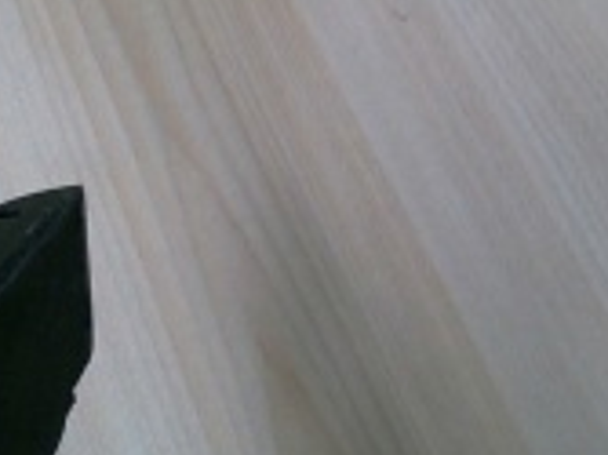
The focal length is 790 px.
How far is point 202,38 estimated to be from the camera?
182 millimetres

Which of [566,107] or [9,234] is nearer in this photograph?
[9,234]

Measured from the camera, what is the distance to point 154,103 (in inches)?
7.06

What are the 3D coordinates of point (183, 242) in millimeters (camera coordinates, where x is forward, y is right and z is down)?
(173, -26, 3)

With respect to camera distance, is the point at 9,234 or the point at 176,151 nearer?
the point at 9,234

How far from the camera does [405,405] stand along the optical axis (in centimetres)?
16.5

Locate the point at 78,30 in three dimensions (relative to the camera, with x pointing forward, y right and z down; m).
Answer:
(0.184, -0.053, -0.046)

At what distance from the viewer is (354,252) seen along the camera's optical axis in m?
0.171

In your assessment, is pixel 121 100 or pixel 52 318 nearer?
pixel 52 318

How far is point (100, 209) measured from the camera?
0.175 metres

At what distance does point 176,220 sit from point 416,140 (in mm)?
56

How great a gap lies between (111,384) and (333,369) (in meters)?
0.046

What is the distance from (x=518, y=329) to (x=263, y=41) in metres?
0.085

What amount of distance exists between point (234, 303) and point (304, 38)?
0.063 meters

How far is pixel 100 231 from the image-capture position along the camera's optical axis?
0.572ft

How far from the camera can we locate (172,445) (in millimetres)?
165

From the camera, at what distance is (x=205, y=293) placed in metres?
0.171

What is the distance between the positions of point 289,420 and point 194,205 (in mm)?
50

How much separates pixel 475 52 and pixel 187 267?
0.081m

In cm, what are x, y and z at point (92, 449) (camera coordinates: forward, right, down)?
(16.6, -4.3, 4.5)

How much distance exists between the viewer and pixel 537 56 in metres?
0.178
